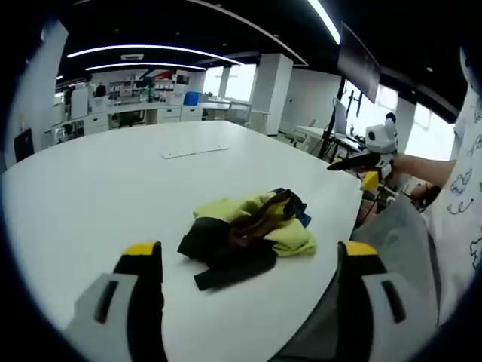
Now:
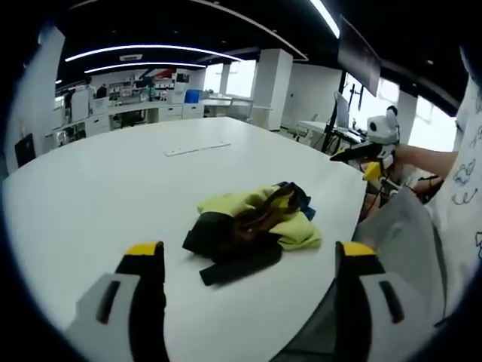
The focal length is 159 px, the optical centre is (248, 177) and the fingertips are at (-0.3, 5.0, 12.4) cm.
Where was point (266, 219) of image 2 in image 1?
[261, 225]
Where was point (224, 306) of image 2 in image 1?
[219, 310]
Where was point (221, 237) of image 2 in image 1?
[216, 242]
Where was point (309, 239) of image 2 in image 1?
[304, 246]
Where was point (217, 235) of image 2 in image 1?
[213, 241]
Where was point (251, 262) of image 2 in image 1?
[246, 267]
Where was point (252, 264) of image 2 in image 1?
[248, 269]
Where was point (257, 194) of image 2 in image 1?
[253, 201]
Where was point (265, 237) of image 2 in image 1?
[260, 243]
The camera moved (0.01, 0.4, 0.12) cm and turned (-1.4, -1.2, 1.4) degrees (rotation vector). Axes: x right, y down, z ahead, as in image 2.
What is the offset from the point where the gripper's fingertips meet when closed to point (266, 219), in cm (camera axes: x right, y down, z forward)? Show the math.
Same point in image 1: (261, 225)
Lens distortion: small
Corrected for the turn = (261, 225) rotated by (1.4, 1.2, -1.4) degrees = (265, 221)
Shift in y = 221 - 219 = 2 px, too small to triangulate
Depth ≈ 27.1 cm
Right of the camera ≈ 3.1 cm
Down from the camera ≈ 7.4 cm
From the fingertips = (right, down, depth) - fingertips = (3.1, 7.4, 27.1) - (-0.3, 5.0, 12.4) = (3.4, 2.4, 14.7) cm
Between the fingers? no
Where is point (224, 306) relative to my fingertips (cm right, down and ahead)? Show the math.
Same point in image 1: (219, 310)
Lens distortion: too large to triangulate
Depth ≈ 15.6 cm
Right of the camera ≈ -3.1 cm
Down from the camera ≈ 17.1 cm
From the fingertips = (right, down, depth) - fingertips = (-3.1, 17.1, 15.6) - (-0.3, 5.0, 12.4) = (-2.8, 12.1, 3.2) cm
Between the fingers? no
